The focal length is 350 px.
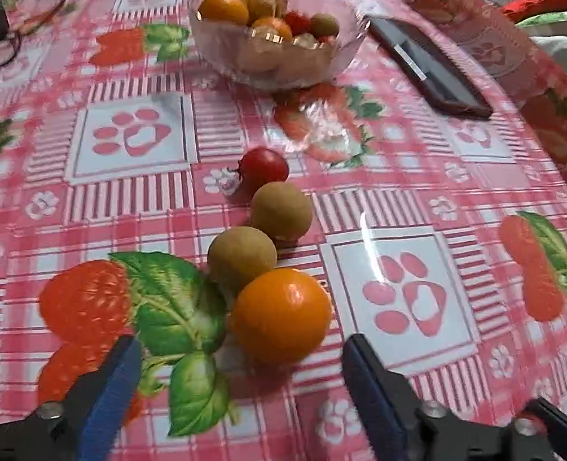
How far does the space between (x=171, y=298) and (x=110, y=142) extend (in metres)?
0.103

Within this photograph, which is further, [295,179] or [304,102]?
[304,102]

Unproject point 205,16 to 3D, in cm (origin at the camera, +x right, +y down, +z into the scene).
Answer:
(-4.7, -14.3, 19.4)

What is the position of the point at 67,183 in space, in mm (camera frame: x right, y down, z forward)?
(-113, -26, 156)

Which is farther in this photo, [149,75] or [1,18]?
[1,18]

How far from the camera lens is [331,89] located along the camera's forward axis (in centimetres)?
23.2

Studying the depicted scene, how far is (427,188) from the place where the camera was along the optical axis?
0.640 ft

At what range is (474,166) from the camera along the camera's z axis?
0.713ft

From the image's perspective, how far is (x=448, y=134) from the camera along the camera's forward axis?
0.761 feet

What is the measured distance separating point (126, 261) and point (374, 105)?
7.52 inches

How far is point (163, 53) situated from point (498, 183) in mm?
266

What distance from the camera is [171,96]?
203 mm

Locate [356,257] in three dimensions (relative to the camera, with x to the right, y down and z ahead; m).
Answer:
(0.034, 0.012, 0.160)

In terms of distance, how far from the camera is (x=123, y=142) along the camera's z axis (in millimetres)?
177

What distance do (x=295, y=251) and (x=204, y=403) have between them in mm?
77

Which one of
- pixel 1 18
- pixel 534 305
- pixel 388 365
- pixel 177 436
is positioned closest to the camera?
pixel 177 436

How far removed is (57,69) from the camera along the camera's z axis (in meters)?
0.211

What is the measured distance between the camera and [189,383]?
11.8 cm

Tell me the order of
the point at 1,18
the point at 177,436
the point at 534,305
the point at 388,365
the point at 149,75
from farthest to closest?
the point at 1,18 → the point at 149,75 → the point at 534,305 → the point at 388,365 → the point at 177,436

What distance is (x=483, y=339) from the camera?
148 mm

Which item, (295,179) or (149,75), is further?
(149,75)

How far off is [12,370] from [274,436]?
11.2cm

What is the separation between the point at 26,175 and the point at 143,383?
136mm
